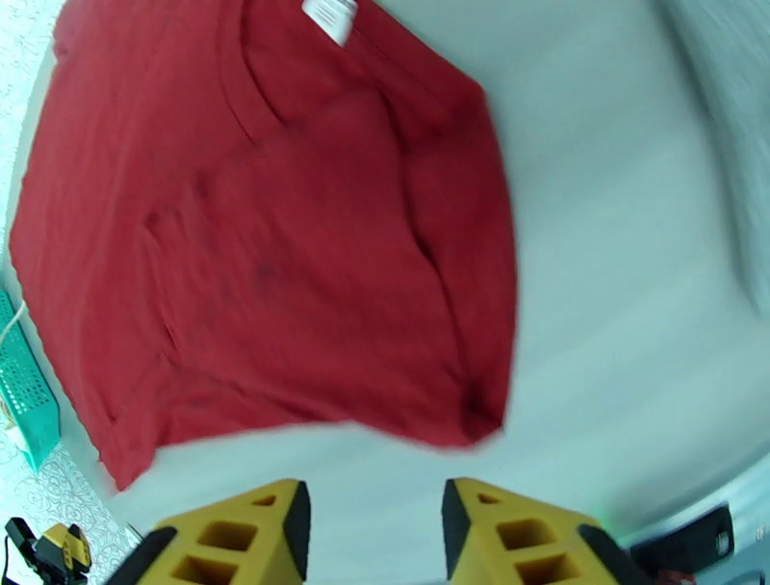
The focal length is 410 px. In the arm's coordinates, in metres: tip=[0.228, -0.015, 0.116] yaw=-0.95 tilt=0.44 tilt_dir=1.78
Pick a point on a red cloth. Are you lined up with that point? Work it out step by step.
Red cloth: at (263, 234)
Spot straight below the gripper: (479, 342)
Gap right in the image ≈ -0.113 m
Gap up in the image ≈ 0.044 m
Image right, in the arm's axes = (cos(yaw), sin(yaw)) = (cos(-0.95), sin(-0.95)) = (0.582, -0.813)
Image up, in the arm's axes = (-sin(yaw), cos(yaw)) = (0.813, 0.582)
Move = gap right × image right + gap up × image up = -0.113 × (0.582, -0.813) + 0.044 × (0.813, 0.582) = (-0.030, 0.117) m
Target = tip + move = (0.228, -0.015) + (-0.030, 0.117) = (0.198, 0.102) m
Length of the move = √((-0.030)² + 0.117²) = 0.121 m
Lined up (within 0.02 m)? 0.121 ≥ 0.02, so no
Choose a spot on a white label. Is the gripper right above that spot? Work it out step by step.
White label: at (332, 14)
Spot straight below the gripper: (479, 342)
Gap right in the image ≈ -0.071 m
Gap up in the image ≈ 0.155 m
Image right, in the arm's axes = (cos(yaw), sin(yaw)) = (cos(-0.95), sin(-0.95)) = (0.582, -0.813)
Image up, in the arm's axes = (-sin(yaw), cos(yaw)) = (0.813, 0.582)
Move = gap right × image right + gap up × image up = -0.071 × (0.582, -0.813) + 0.155 × (0.813, 0.582) = (0.085, 0.148) m
Target = tip + move = (0.228, -0.015) + (0.085, 0.148) = (0.313, 0.133) m
Length of the move = √(0.085² + 0.148²) = 0.171 m
Lined up (within 0.02 m)? 0.171 ≥ 0.02, so no
